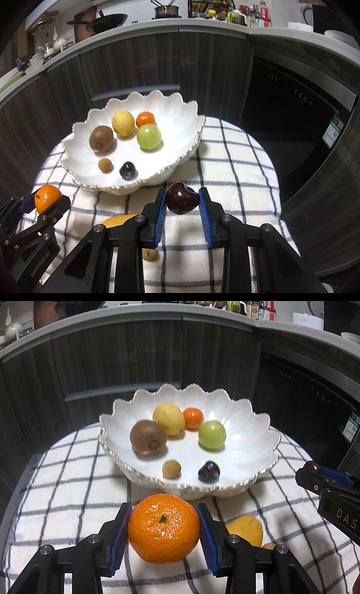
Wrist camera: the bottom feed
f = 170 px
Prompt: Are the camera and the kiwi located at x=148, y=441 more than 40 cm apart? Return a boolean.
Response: False

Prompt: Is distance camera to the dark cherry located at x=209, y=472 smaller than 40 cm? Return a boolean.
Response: True

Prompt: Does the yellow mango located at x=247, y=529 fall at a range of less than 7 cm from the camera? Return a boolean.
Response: False

